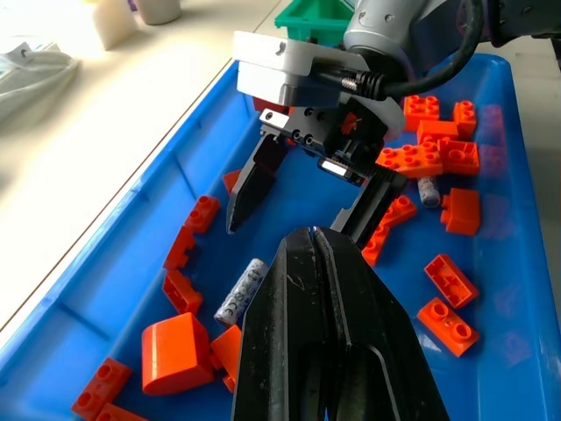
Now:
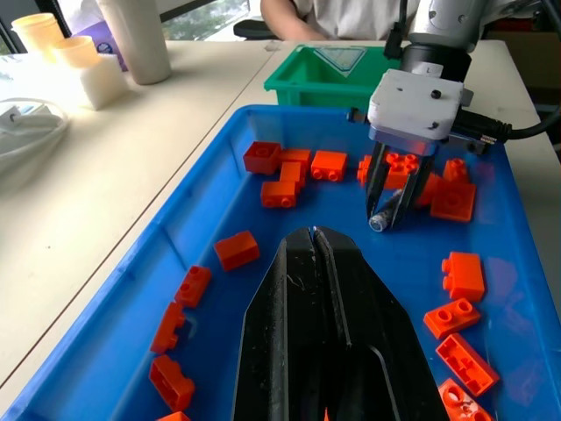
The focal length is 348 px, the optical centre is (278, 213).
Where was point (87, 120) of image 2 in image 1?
[97, 60]
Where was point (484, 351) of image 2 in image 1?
[472, 276]
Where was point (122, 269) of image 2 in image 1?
[136, 190]
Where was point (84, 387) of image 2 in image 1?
[105, 290]
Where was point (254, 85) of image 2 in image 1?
[268, 23]
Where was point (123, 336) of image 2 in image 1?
[138, 251]
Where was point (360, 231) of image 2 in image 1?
hidden
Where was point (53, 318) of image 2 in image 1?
[74, 240]
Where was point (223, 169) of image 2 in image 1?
[232, 105]
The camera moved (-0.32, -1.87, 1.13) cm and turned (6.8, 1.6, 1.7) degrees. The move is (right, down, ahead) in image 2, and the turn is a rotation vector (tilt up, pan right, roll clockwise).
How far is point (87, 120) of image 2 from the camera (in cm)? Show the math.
In image 1: (97, 60)
Lens distortion: small
Without the rotation = (97, 60) rotated by (-6.8, -1.6, -1.7) degrees = (89, 111)
Parallax in y = 111 − 120 = -9 px, too small to triangulate
Depth by eye ≈ 48.2 cm
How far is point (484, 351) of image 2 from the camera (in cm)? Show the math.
In image 1: (472, 276)
Lens distortion: small
Without the rotation = (472, 276) rotated by (-6.8, -1.6, -1.7) degrees = (467, 313)
Parallax in y = 313 − 351 = -38 px
Pixels from centre = 313 − 213 = 100 px
Depth = (focal length × move down − pixels from centre × move ahead) ÷ parallax = (348 × (-1.87) − 100 × 1.13) ÷ (-38) = (-650.76 − 113) ÷ (-38) = -763.76 ÷ (-38) = 20.1 cm
